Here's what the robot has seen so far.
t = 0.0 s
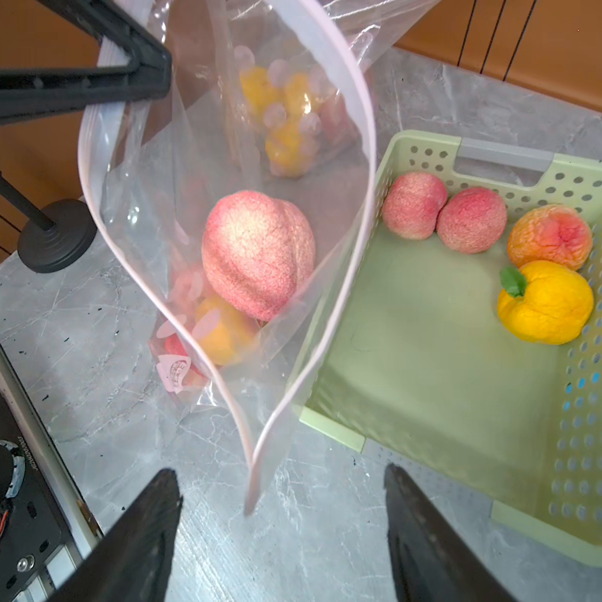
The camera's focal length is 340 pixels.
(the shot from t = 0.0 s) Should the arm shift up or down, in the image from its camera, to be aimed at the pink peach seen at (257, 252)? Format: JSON {"result": "up"}
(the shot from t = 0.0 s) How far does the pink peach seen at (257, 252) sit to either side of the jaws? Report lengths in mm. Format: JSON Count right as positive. {"right_mm": -13}
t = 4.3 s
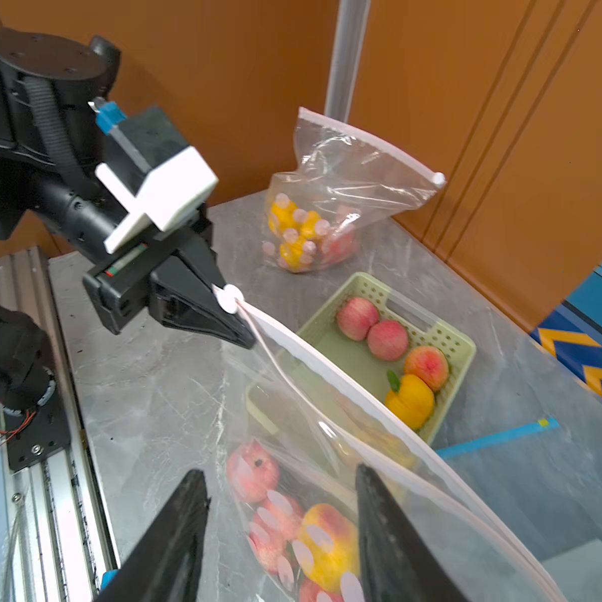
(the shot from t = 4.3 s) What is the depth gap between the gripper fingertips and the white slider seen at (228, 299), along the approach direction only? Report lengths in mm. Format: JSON {"result_mm": 134}
